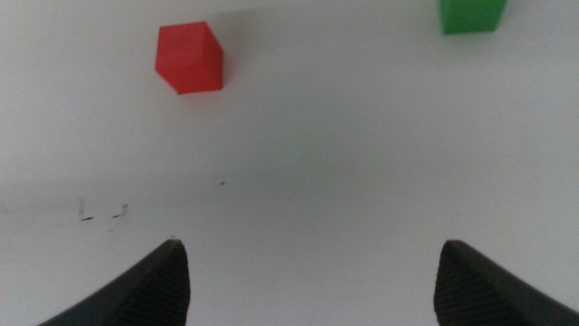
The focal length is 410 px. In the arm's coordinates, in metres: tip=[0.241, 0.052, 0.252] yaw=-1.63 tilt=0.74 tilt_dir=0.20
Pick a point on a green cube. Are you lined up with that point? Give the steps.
Green cube: pixel (469, 16)
Spot straight below the gripper: (363, 302)
Offset right in the picture: about 0.110 m
Offset up in the picture: about 0.247 m
Picture right, in the arm's axes = (cos(yaw), sin(yaw)) = (cos(-1.63), sin(-1.63)) = (-0.059, -0.998)
Picture up, in the arm's axes = (-sin(yaw), cos(yaw)) = (0.998, -0.059)
Move = offset right * picture right + offset up * picture up = 0.110 * (-0.059, -0.998) + 0.247 * (0.998, -0.059) = (0.240, -0.124) m
Goal = tip + move = (0.241, 0.052) + (0.240, -0.124) = (0.481, -0.072) m
Length of the move = sqrt(0.240^2 + (-0.124)^2) = 0.270 m
Lined up (within 0.02 m)? 0.270 >= 0.02, so no
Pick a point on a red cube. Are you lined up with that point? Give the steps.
Red cube: pixel (190, 51)
Spot straight below the gripper: (363, 302)
Offset right in the picture: about -0.149 m
Offset up in the picture: about 0.226 m
Picture right, in the arm's axes = (cos(yaw), sin(yaw)) = (cos(-1.63), sin(-1.63)) = (-0.059, -0.998)
Picture up, in the arm's axes = (-sin(yaw), cos(yaw)) = (0.998, -0.059)
Move = offset right * picture right + offset up * picture up = -0.149 * (-0.059, -0.998) + 0.226 * (0.998, -0.059) = (0.234, 0.135) m
Goal = tip + move = (0.241, 0.052) + (0.234, 0.135) = (0.475, 0.187) m
Length of the move = sqrt(0.234^2 + 0.135^2) = 0.270 m
Lined up (within 0.02 m)? 0.270 >= 0.02, so no
